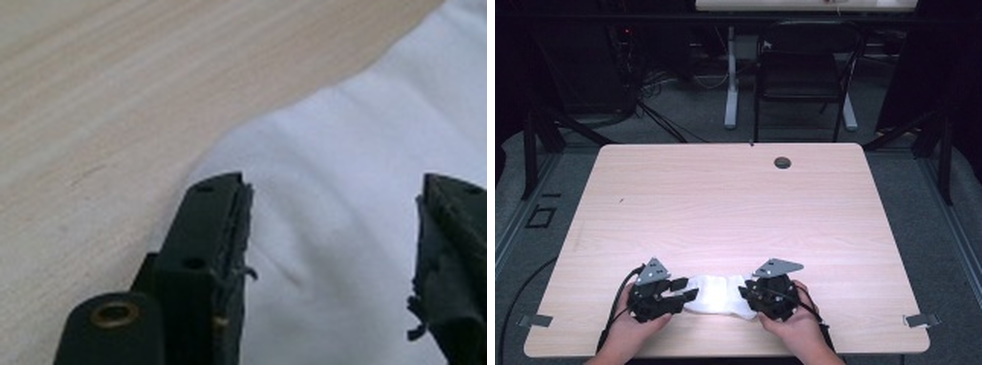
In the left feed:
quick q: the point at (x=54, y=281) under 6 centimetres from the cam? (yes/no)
No.
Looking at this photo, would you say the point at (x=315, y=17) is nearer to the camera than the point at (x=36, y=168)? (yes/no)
No.
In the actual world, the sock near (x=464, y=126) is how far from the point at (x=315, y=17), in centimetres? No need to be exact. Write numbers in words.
Six centimetres.
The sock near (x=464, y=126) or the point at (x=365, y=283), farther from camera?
The sock near (x=464, y=126).
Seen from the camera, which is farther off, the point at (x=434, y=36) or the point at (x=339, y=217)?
The point at (x=434, y=36).
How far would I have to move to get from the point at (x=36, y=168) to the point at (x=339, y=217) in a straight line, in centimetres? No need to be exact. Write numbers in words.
Seven centimetres.
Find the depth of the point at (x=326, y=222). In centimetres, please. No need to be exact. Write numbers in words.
Thirteen centimetres.
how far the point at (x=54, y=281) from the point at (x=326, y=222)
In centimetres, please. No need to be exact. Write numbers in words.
Six centimetres.
